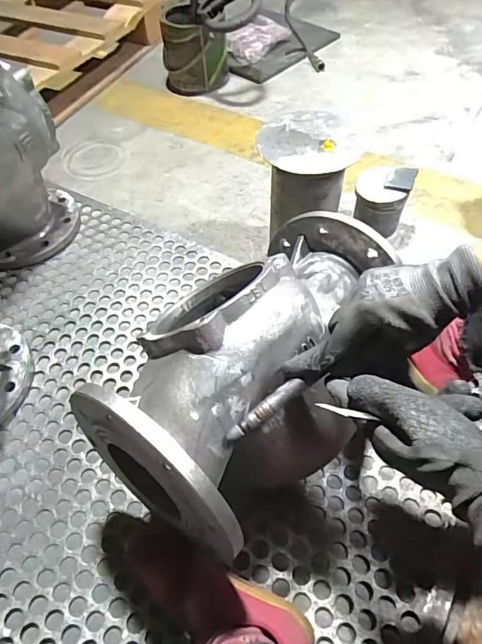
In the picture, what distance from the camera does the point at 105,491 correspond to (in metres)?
0.576

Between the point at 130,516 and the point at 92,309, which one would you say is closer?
the point at 130,516

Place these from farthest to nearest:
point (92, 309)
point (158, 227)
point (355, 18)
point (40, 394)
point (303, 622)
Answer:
point (355, 18), point (158, 227), point (92, 309), point (40, 394), point (303, 622)

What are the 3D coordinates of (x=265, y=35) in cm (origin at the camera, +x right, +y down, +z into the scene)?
(6.6, -77.6, 122.6)

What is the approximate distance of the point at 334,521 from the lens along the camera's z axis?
54.3cm

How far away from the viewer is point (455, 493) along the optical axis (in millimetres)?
290

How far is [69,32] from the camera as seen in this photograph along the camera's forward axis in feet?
3.798

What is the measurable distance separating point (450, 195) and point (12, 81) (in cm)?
79.2

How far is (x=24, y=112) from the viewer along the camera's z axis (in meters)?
0.691

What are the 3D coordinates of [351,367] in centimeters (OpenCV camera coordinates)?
(9.7, 4.0, 39.1)

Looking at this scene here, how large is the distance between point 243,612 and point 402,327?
0.310 metres

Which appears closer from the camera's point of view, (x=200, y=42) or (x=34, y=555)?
(x=34, y=555)

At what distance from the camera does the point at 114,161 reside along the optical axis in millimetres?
1000

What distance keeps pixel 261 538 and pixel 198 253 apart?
49.9 centimetres

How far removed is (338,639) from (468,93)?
1.161 metres

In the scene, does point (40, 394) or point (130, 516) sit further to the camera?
point (40, 394)

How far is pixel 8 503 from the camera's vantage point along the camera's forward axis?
0.572 meters

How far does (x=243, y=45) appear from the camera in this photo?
1213mm

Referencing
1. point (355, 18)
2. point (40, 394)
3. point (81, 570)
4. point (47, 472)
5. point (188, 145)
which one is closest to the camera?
point (81, 570)

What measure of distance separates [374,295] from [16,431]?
0.534 meters

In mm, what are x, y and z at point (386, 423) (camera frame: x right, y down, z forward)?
(106, 74, 325)

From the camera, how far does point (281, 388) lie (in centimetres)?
40.2

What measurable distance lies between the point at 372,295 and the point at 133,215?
2.110 feet
